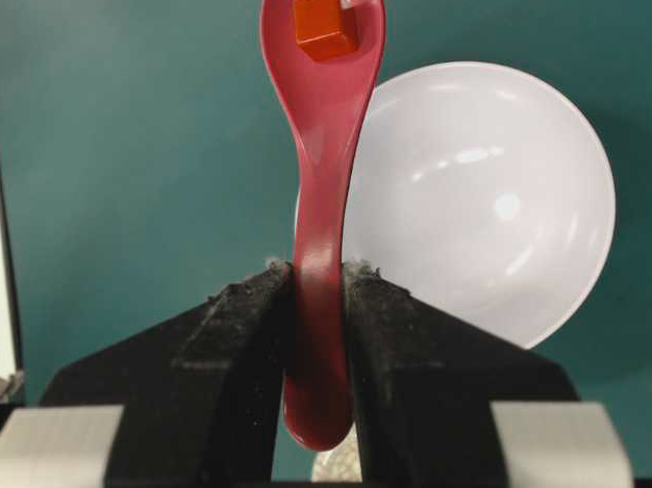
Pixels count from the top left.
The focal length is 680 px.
**Estimate depth: the surface at (471,125). A rough figure will do.**
35 centimetres

**Estimate depth: the surface at (450,277). A rough figure will do.**
36 centimetres

**Estimate depth: the surface at (315,362). A rough figure will do.**
15 centimetres

**Estimate depth: the surface at (587,57). A rough figure will do.**
37 centimetres

